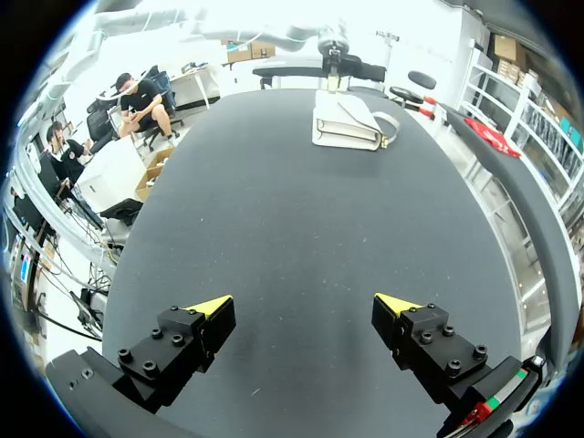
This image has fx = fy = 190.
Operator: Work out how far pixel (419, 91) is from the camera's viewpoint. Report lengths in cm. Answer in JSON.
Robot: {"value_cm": 221.6}
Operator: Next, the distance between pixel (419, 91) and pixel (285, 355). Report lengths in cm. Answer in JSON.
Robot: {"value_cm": 373.3}
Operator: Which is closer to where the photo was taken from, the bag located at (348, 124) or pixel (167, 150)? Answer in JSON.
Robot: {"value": "bag located at (348, 124)"}
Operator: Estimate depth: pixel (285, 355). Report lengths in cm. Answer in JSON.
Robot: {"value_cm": 16.2}
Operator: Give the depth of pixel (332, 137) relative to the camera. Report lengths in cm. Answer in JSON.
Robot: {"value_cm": 34.8}
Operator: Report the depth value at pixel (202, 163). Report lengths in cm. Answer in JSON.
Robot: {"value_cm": 32.5}
